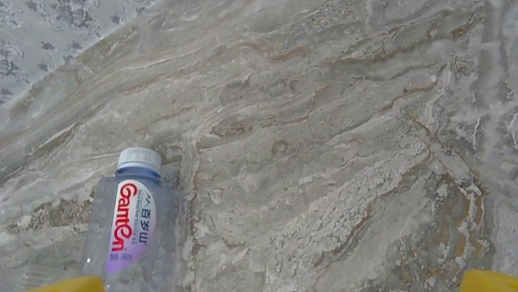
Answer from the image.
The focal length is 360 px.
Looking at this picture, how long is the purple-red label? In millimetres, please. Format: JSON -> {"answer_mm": 56}
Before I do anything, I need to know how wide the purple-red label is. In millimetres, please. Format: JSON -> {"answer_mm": 25}
